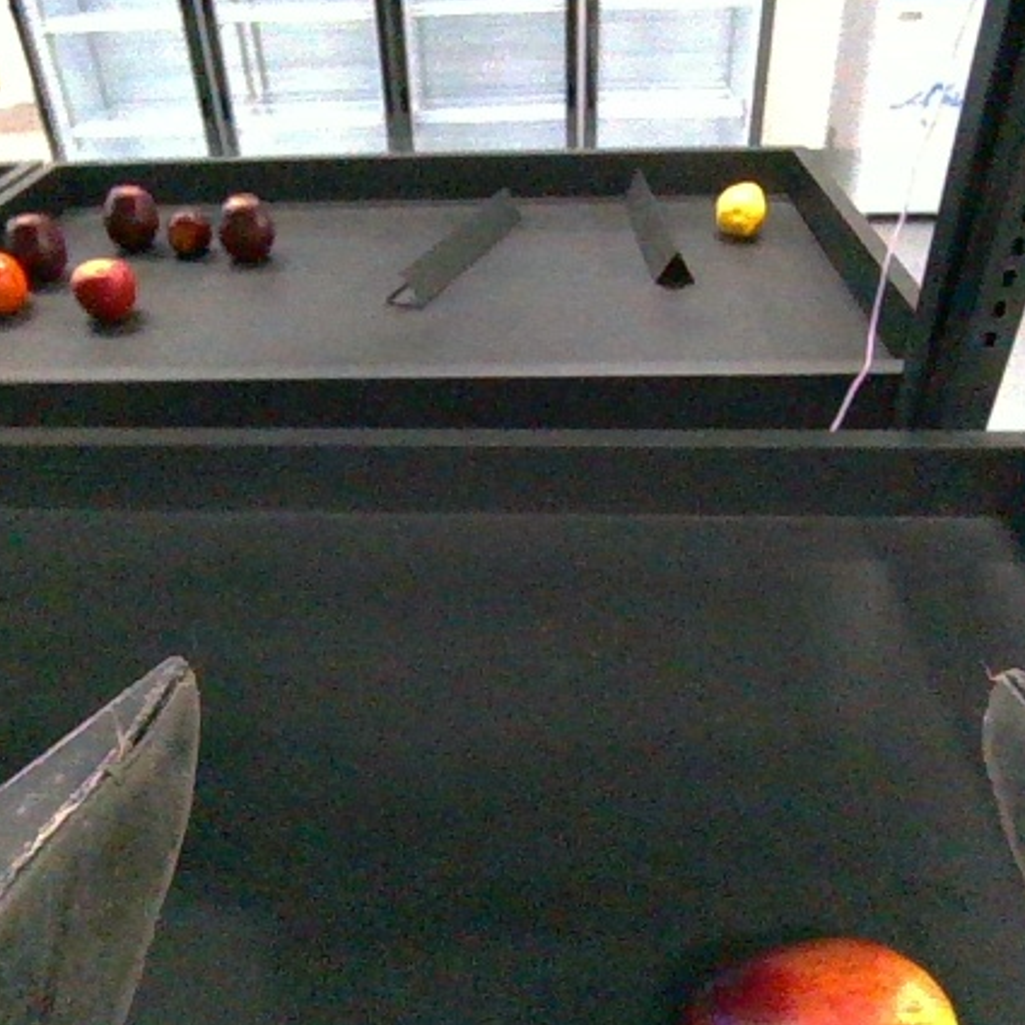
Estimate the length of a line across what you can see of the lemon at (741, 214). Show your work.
True size ≈ 8.5 cm
Endpoints: (741, 182), (741, 242)
Size in the image = 242 - 182 = 60 px
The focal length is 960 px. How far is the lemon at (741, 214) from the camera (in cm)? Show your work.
Depth = focal length * true size / size in the image = 960 * 8.5 / 60 = 136.0 cm
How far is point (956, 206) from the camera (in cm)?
72.5
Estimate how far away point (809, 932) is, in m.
0.485
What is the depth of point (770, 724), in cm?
61.5
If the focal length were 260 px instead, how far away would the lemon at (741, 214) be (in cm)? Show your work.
Depth = focal length * true size / size in the image = 260 * 8.5 / 60 = 36.8 cm
